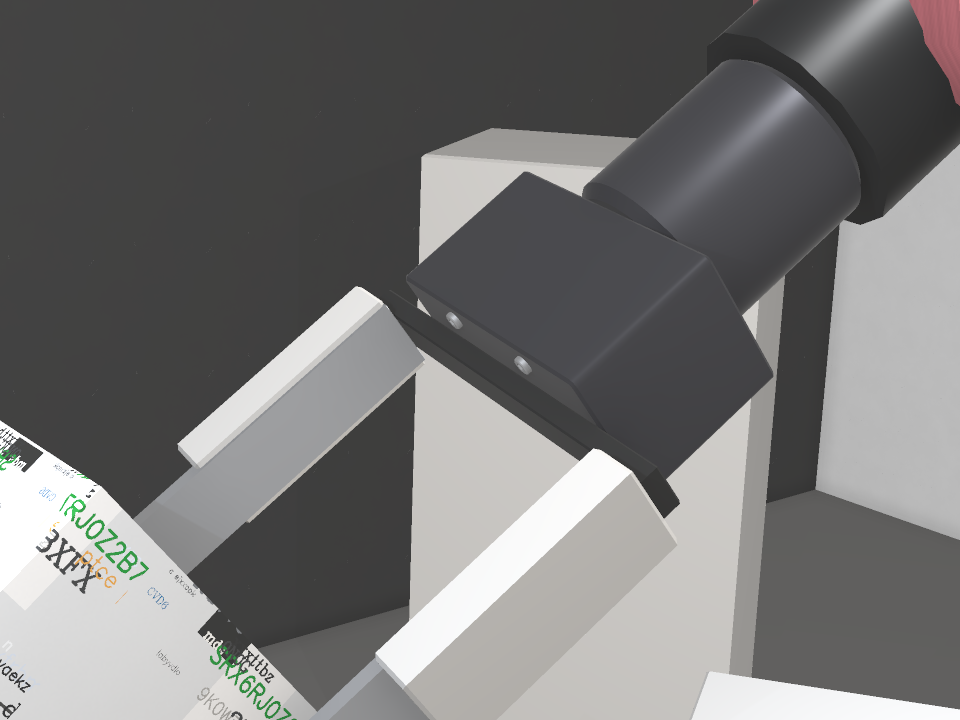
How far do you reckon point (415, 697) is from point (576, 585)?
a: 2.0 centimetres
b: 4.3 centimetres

b: 4.3 centimetres

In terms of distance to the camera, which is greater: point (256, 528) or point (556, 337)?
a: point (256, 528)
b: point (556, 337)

a: point (256, 528)

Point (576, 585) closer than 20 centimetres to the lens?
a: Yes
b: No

b: No

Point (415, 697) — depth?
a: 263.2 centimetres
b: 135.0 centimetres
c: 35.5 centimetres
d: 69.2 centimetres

c: 35.5 centimetres

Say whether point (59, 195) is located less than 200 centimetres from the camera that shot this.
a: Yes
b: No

b: No

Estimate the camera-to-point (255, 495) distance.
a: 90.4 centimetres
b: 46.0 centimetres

b: 46.0 centimetres

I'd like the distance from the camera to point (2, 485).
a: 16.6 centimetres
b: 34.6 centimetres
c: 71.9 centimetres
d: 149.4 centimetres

b: 34.6 centimetres

